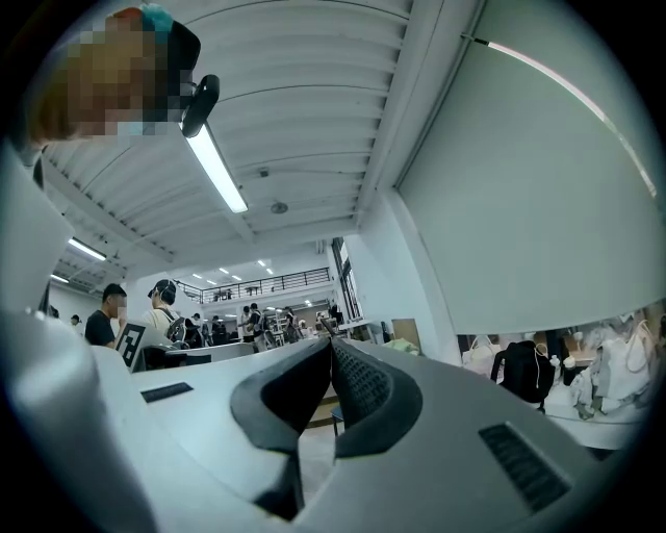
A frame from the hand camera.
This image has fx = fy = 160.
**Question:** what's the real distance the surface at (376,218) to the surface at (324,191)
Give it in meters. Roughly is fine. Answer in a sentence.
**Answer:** They're about 0.8 m apart.

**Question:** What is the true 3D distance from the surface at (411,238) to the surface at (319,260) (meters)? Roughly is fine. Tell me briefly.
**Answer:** Close to 3.3 m.

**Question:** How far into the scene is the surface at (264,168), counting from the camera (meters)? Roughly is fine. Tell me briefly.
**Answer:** Around 1.5 m.

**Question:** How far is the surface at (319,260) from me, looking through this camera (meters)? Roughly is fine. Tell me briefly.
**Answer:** 4.6 m, roughly.

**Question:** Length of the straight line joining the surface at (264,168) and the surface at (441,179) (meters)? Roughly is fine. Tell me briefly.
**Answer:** Somewhere around 1.8 m.

